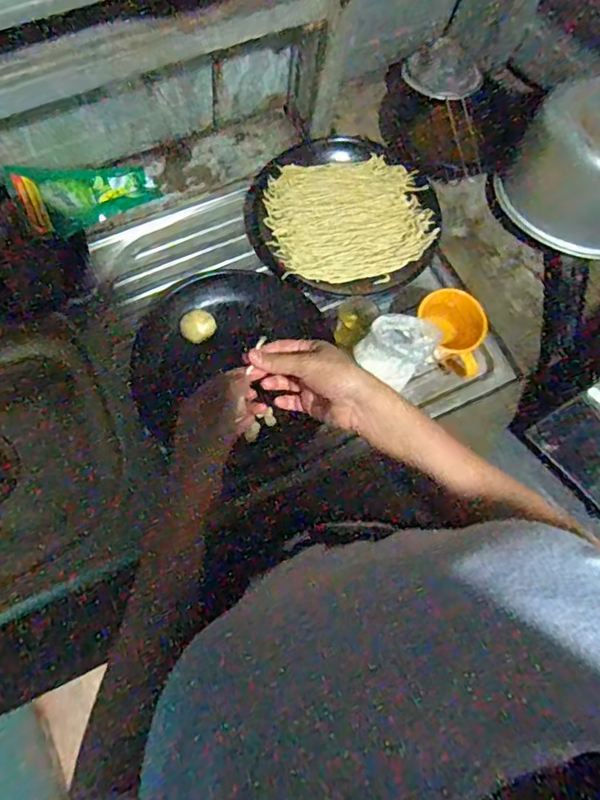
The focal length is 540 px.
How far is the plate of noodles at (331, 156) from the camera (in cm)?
76.0
